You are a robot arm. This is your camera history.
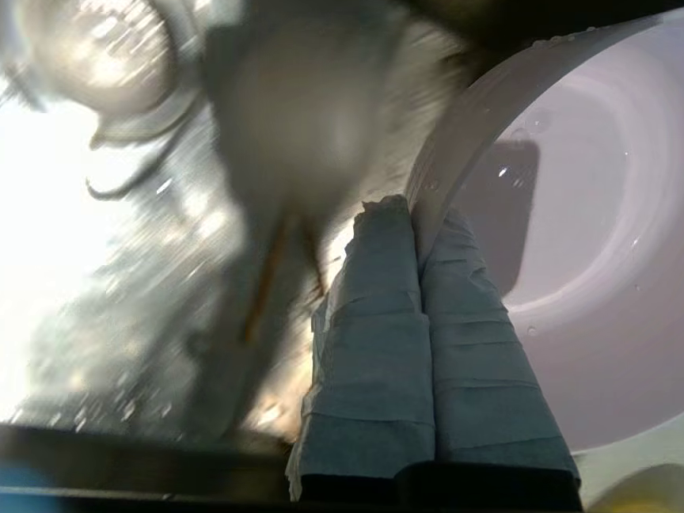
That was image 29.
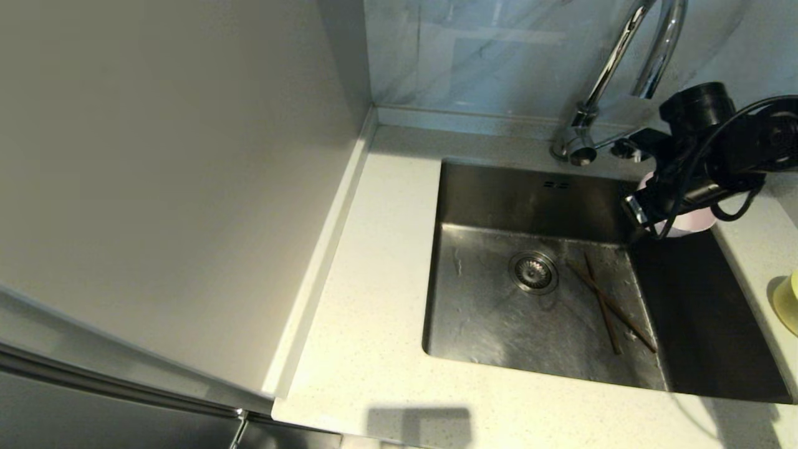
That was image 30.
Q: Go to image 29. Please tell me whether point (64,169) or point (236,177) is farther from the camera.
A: I'd go with point (236,177).
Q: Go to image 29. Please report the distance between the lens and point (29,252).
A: Around 338 mm.
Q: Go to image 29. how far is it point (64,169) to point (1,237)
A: The distance is about 58 mm.
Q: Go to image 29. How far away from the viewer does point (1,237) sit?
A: Depth: 329 mm.
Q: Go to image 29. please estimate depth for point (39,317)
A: It's about 352 mm away.
